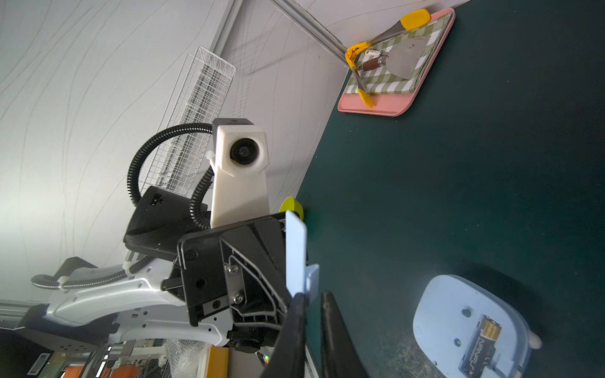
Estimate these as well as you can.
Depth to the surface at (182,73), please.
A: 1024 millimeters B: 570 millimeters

B

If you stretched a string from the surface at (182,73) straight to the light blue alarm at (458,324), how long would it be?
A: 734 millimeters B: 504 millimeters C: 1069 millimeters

A

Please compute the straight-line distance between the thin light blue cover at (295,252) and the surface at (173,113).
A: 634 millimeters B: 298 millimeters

A

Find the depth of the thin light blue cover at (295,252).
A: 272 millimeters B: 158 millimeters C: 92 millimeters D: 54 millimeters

C

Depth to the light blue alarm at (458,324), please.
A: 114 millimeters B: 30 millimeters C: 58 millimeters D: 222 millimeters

D

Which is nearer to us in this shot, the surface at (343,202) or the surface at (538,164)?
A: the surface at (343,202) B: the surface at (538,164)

B

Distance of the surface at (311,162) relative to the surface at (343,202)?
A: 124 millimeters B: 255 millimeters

B

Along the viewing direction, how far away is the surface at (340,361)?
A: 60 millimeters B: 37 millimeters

A

